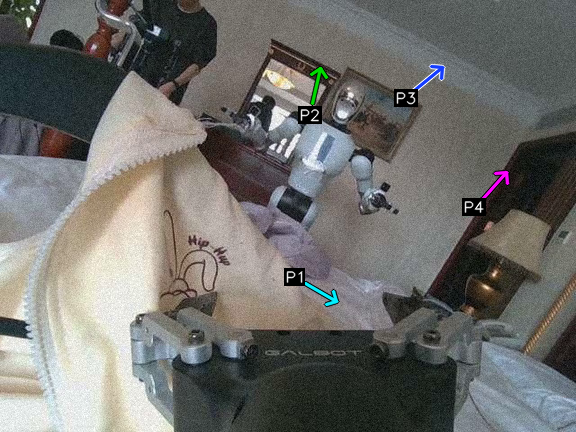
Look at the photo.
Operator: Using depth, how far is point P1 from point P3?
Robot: 309 cm
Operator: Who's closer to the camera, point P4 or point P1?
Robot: point P1
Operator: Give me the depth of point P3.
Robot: 331 cm
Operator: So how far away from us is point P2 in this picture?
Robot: 336 cm
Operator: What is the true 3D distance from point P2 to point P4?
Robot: 198 cm
